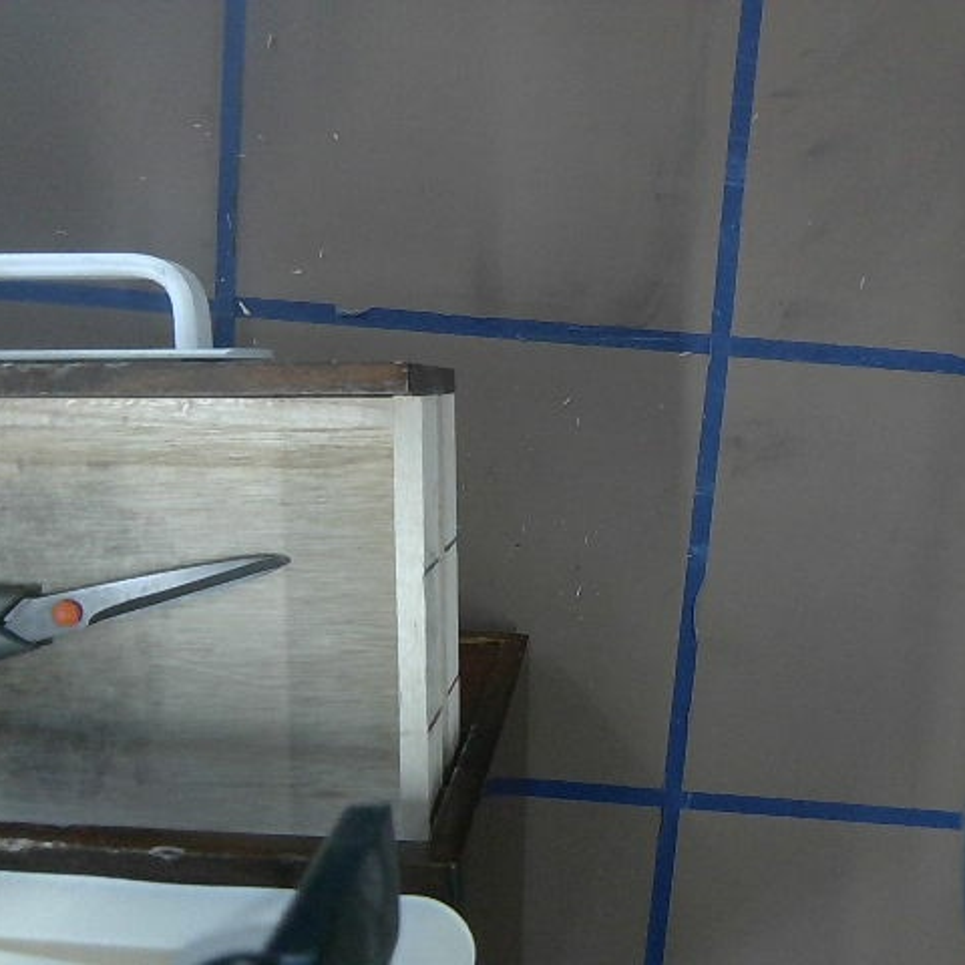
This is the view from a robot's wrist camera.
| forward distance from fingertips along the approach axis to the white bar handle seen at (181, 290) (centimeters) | 30.1 |
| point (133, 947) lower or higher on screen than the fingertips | lower |
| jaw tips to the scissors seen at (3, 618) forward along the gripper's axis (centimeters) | 17.4 |
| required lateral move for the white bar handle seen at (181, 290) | left |
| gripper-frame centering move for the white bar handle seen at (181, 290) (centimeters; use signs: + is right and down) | [-21.8, -12.1] |
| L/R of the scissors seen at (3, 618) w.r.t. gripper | left |
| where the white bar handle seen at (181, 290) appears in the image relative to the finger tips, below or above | above |
